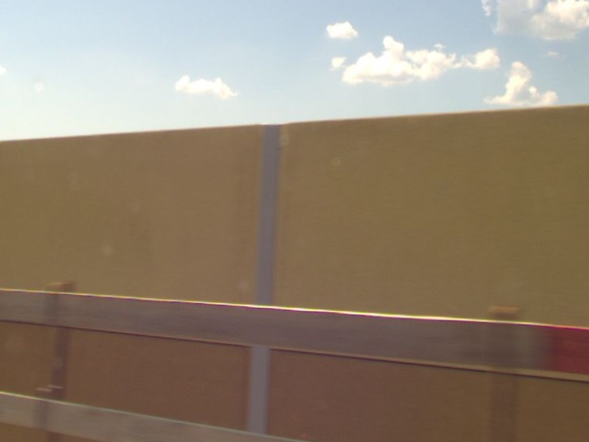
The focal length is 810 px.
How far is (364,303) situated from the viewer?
8.71m

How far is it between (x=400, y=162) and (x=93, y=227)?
14.0 feet

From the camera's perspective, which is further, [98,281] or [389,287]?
[98,281]

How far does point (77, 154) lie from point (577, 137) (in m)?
6.18

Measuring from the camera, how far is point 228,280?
31.1ft

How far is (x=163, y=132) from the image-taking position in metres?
9.95

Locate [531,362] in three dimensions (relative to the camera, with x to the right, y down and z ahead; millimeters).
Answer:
(2184, 1267, 7779)

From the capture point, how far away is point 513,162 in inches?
317

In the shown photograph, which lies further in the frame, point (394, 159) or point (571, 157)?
point (394, 159)

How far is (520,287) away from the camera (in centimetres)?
802

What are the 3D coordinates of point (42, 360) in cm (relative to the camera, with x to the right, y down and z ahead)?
(-347, 184, 1081)

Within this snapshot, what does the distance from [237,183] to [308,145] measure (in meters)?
0.99

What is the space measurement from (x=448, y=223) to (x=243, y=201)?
2395mm

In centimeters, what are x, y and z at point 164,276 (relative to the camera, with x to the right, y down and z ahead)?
(-162, 66, 991)

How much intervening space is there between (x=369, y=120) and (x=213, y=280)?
2.60m

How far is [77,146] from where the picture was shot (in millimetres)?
10604

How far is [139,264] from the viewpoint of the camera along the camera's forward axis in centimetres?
1009

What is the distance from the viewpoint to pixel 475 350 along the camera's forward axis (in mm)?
8167

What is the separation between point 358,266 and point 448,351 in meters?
1.24

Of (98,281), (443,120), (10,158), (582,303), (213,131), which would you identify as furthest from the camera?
(10,158)

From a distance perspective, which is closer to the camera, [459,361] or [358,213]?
[459,361]

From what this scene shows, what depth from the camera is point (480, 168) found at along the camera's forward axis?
26.9ft

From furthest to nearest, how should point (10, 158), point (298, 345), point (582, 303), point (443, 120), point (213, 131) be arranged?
point (10, 158) > point (213, 131) > point (298, 345) > point (443, 120) > point (582, 303)
